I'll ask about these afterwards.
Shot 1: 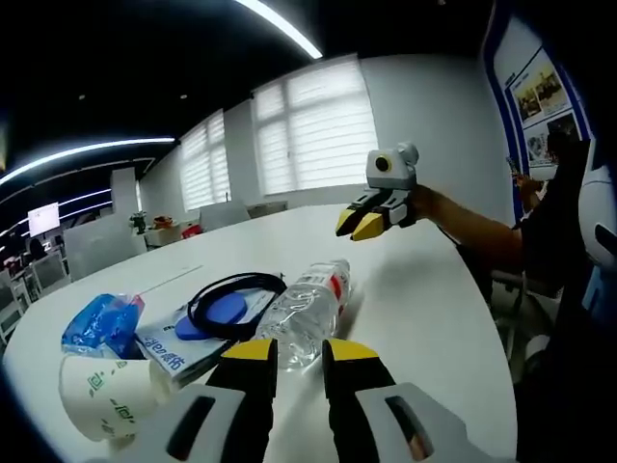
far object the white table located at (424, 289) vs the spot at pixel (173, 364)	The white table located at (424, 289).
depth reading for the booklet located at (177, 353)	146 mm.
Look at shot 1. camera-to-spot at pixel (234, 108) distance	2595 mm.
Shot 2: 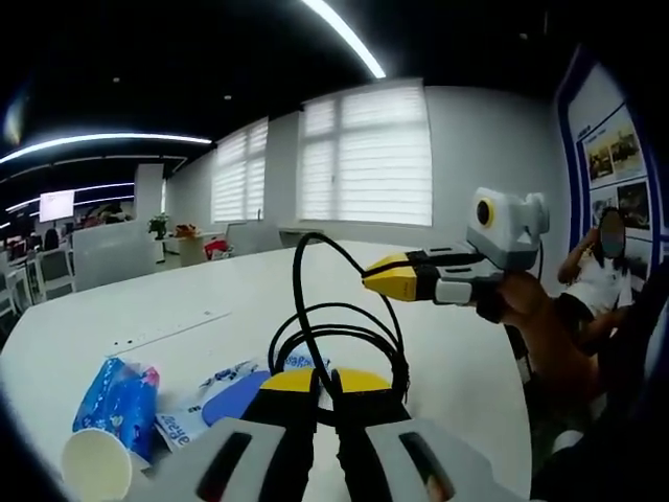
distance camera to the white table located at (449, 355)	297 mm.
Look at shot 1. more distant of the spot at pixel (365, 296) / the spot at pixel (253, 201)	The spot at pixel (253, 201).
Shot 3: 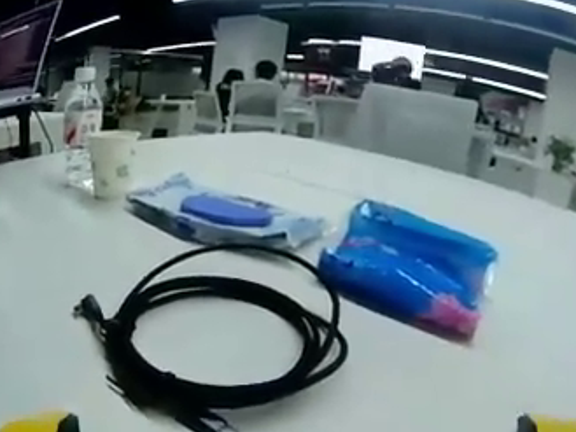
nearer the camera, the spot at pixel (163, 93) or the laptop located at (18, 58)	The laptop located at (18, 58).
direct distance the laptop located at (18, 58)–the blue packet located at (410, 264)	975 mm.
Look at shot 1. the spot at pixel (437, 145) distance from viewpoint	1595 mm.
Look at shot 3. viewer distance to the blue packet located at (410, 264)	276 mm.
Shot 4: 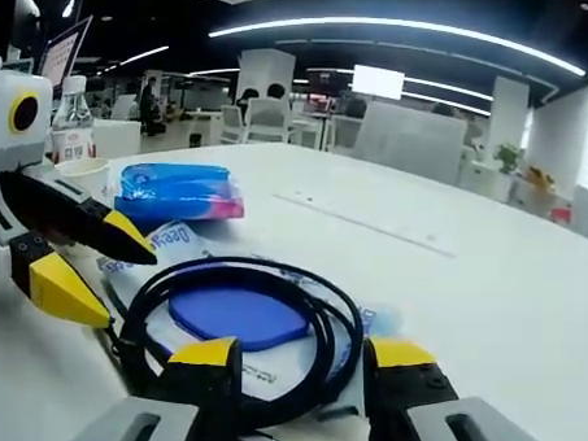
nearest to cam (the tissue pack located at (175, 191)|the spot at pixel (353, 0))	The tissue pack located at (175, 191).
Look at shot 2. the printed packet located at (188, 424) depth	142 mm.
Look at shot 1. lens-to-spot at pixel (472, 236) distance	280 mm.
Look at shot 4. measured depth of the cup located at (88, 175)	181 mm.
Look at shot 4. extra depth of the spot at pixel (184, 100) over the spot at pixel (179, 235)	4312 mm.
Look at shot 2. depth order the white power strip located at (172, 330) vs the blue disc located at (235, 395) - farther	The white power strip.
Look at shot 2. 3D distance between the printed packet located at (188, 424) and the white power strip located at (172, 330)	261 mm.
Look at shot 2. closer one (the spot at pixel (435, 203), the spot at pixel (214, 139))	The spot at pixel (435, 203).
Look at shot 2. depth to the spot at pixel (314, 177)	2583 mm.
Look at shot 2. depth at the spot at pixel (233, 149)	3321 mm.
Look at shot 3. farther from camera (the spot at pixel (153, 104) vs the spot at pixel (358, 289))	The spot at pixel (153, 104).
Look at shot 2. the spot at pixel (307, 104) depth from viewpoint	2425 mm.
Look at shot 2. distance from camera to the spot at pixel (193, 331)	348 mm.
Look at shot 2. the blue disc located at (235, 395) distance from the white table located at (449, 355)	312 mm.
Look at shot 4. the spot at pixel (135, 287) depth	175 mm.
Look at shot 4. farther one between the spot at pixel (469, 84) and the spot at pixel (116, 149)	The spot at pixel (469, 84).
